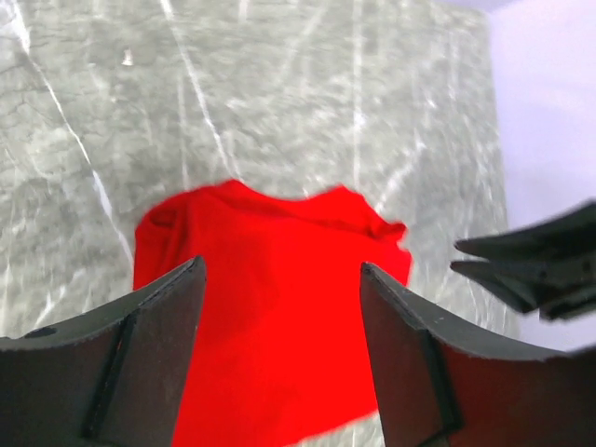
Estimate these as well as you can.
Query: how much distance between gripper fingers and the cloth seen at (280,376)
Answer in mm.
Result: Approximately 215 millimetres.
